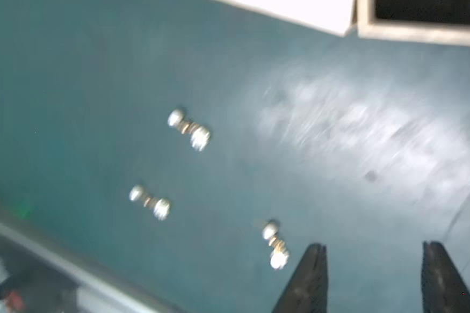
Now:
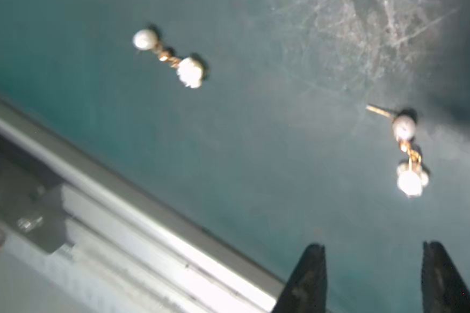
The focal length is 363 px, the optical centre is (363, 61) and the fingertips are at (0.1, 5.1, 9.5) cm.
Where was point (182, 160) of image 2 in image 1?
[159, 261]
